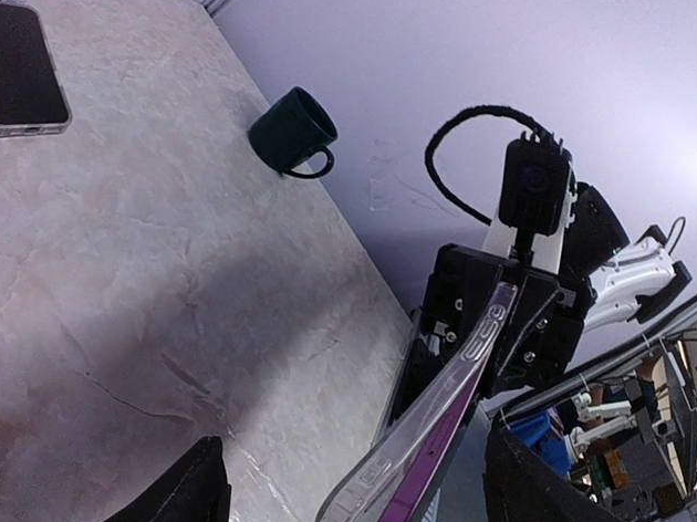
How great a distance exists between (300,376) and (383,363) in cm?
17.1

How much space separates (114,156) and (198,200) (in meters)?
0.09

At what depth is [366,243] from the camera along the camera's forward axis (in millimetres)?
705

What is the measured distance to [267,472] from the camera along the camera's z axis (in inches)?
9.27

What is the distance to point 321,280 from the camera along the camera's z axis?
0.45 metres

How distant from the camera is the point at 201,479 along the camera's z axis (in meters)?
0.08

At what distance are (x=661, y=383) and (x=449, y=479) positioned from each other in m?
0.51

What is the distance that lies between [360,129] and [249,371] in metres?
0.50

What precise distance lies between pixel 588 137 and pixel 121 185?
0.66 m

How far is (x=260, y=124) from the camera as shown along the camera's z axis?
18.54 inches

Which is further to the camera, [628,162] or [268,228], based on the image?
[628,162]

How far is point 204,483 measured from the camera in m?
0.08

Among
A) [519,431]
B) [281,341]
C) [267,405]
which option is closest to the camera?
[267,405]

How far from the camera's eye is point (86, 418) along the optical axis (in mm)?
156

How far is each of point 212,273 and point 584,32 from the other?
669 millimetres

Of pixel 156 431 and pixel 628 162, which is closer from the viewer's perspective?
pixel 156 431

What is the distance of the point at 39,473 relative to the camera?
0.12 m

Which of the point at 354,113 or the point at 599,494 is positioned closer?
the point at 354,113

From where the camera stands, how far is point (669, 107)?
0.48m

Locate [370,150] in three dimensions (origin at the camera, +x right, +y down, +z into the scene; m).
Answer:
(0.037, -0.190, 0.660)

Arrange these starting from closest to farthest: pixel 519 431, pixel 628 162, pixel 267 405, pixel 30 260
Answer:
pixel 30 260, pixel 267 405, pixel 628 162, pixel 519 431

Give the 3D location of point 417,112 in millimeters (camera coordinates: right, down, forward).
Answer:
(116, -250, 620)

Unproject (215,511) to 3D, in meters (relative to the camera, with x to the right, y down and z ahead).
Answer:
(-0.034, 0.064, 0.082)
